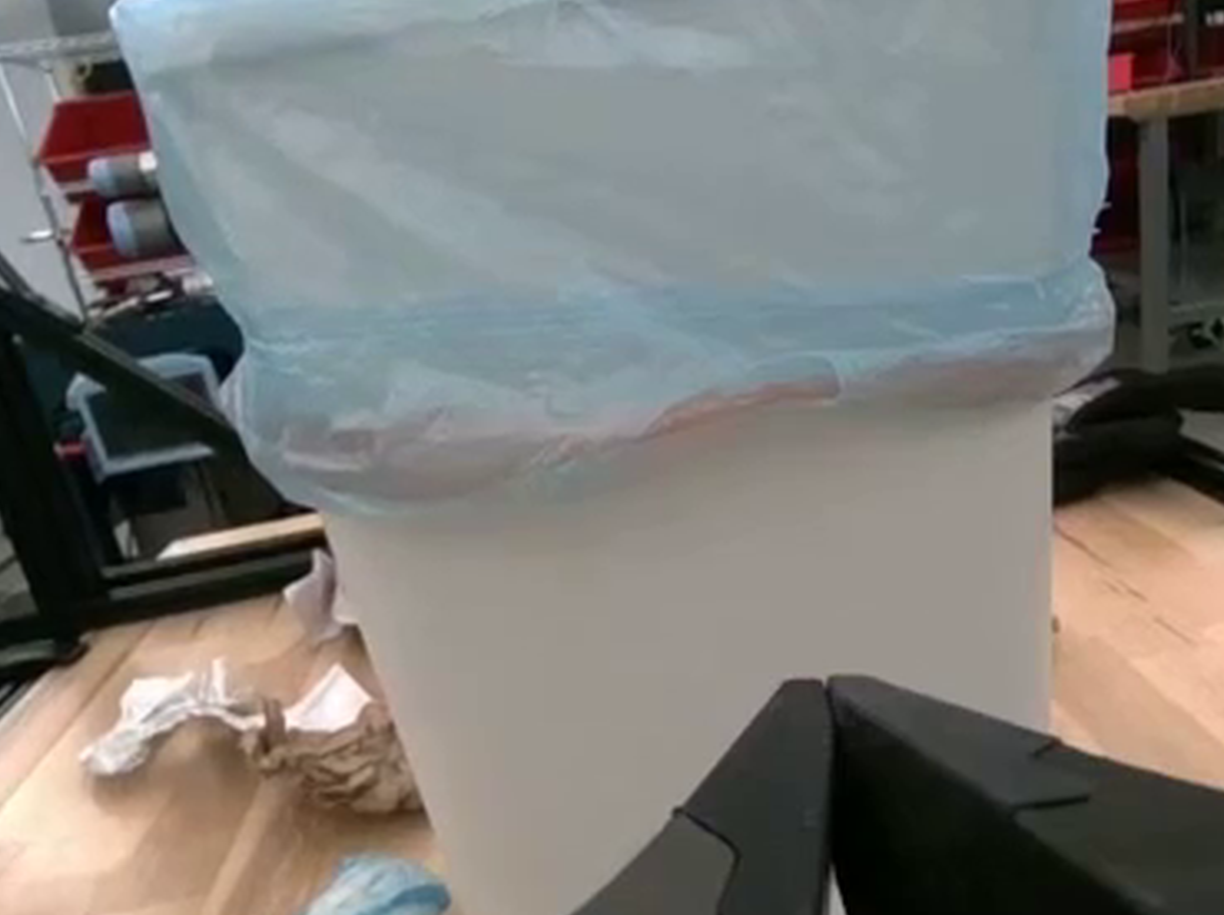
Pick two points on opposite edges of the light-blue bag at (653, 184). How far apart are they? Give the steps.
Actual span ≈ 19.5 cm
Edges: (192, 254), (1104, 116)
Apparent span = √((1104 - 192)² + (254 - 116)²) = 922 px
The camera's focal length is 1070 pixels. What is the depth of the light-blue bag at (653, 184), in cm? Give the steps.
Distance from the camera = focal length · actual span / apparent span = 1070 · 19.5 / 922 = 22.6 cm
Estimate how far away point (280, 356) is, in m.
0.229
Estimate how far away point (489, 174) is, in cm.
21.4
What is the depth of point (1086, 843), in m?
0.059
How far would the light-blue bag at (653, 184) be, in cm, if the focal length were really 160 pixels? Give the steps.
Distance from the camera = focal length · actual span / apparent span = 160 · 19.5 / 922 = 3.4 cm
